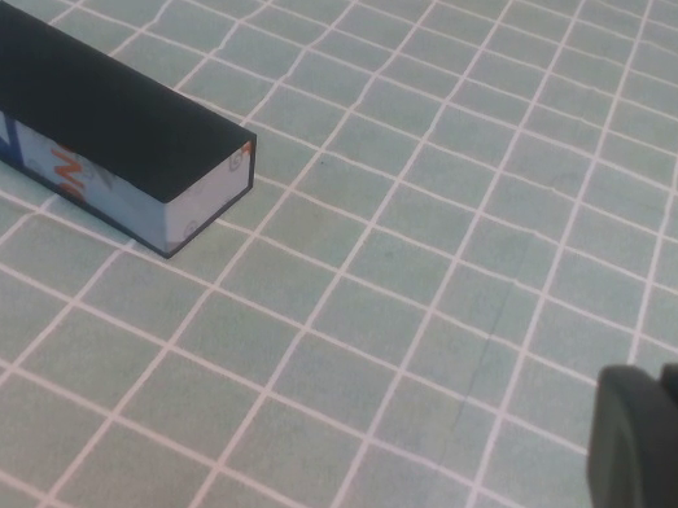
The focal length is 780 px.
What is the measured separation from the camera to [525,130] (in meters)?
0.489

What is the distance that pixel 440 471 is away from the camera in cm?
32.0

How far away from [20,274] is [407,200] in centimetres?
19.8

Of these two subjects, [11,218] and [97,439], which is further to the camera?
[11,218]

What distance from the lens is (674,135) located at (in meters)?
0.506

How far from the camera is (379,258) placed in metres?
0.399

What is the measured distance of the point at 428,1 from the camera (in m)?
0.582

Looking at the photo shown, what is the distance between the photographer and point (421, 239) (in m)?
0.412

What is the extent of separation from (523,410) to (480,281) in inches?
2.98

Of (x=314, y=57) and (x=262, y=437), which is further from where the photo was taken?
(x=314, y=57)

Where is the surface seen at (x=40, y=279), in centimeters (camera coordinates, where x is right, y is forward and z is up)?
(-13.5, 36.2, -1.2)

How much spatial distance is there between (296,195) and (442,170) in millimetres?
89

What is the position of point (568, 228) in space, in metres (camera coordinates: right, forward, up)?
(0.127, 0.433, 0.014)

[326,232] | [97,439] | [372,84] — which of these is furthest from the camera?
[372,84]

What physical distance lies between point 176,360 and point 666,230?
0.281 metres

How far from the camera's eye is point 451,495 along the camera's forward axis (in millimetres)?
313

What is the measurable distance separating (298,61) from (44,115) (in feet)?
0.581

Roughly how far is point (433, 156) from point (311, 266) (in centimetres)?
11.8

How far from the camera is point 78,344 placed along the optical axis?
34.1cm

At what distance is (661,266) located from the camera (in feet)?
1.382

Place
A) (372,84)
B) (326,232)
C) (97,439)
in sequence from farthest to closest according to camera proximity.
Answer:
(372,84), (326,232), (97,439)

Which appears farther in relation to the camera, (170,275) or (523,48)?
(523,48)

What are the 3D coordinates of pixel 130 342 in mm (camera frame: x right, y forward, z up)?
(-91, 344, -39)
